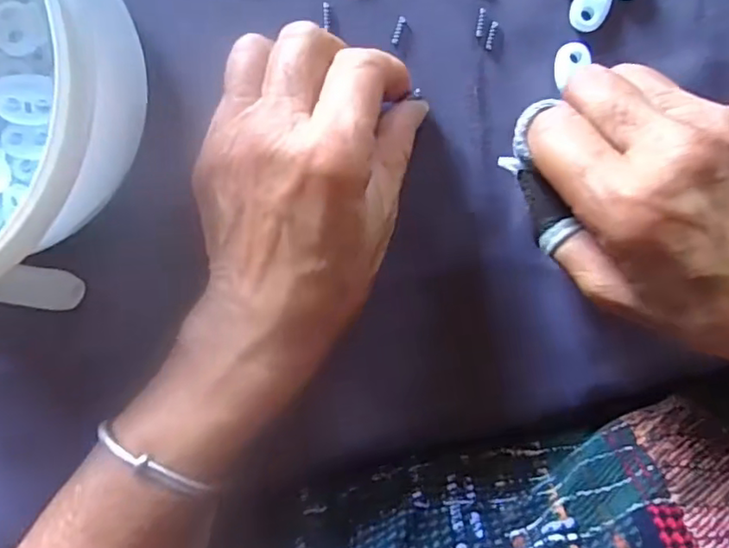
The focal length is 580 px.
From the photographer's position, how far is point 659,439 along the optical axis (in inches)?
9.40

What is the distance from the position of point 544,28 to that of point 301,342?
0.163 m

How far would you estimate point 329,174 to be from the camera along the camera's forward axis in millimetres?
184

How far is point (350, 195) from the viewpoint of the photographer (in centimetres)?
18.9

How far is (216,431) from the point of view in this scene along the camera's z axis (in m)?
0.217

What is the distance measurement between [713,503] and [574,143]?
0.147m

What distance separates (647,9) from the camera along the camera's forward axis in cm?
22.7

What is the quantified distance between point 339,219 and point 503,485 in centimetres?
14.6

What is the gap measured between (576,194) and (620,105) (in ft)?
0.112

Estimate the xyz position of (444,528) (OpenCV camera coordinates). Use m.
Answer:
(0.034, 0.099, 0.241)

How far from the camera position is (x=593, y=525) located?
21.6cm

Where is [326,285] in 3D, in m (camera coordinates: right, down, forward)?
(-0.012, 0.003, 0.201)

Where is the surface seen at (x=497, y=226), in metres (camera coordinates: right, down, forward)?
(0.061, -0.022, 0.256)

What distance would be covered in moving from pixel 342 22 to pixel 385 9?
0.019m

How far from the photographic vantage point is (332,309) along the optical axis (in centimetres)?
20.6

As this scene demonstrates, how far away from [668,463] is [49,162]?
245 millimetres

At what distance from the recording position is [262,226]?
20.0cm

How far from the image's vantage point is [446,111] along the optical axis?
0.245 m
